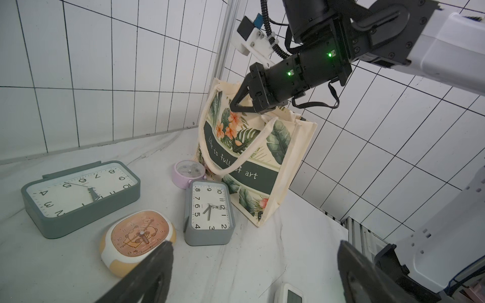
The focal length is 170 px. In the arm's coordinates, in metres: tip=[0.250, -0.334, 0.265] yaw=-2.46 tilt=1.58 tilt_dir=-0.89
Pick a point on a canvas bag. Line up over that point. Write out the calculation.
Canvas bag: pixel (286, 157)
Going straight down, the gripper lands: below the picture
Error right in the picture ~ 0.099 m
Error up in the picture ~ 0.257 m
Picture right, in the arm's axes = (cos(yaw), sin(yaw)) = (cos(-2.46), sin(-2.46)) = (-0.777, -0.630)
Picture up, in the arm's axes = (-sin(yaw), cos(yaw)) = (0.630, -0.777)
Move = error right * picture right + error up * picture up = 0.099 * (-0.777, -0.630) + 0.257 * (0.630, -0.777) = (0.085, -0.262) m
Goal = tip + move = (0.250, -0.334) + (0.085, -0.262) = (0.335, -0.596) m
Distance to move = sqrt(0.085**2 + (-0.262)**2) = 0.275 m
Lined up already (within 0.02 m)? 0.275 >= 0.02, so no
